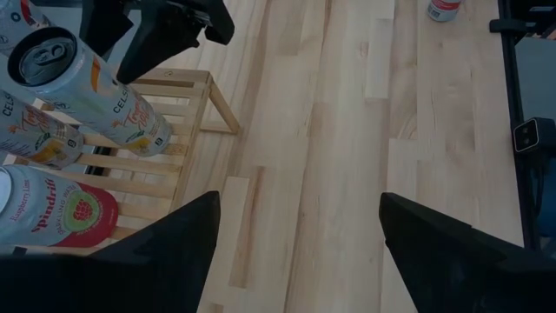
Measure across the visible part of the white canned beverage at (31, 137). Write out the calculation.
Actual size: about 5.1 cm
Edges: (22, 156), (44, 114)
Apparent size = sqrt((44 - 22)^2 + (156 - 114)^2) = 47 px
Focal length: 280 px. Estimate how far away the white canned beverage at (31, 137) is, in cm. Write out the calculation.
Depth = focal length * actual size / apparent size = 280 * 5.1 / 47 = 30.4 cm
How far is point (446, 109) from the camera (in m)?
0.502
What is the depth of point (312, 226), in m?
0.462
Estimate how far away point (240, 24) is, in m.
0.627
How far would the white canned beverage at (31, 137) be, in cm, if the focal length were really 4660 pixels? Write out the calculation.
Depth = focal length * actual size / apparent size = 4660 * 5.1 / 47 = 505.7 cm
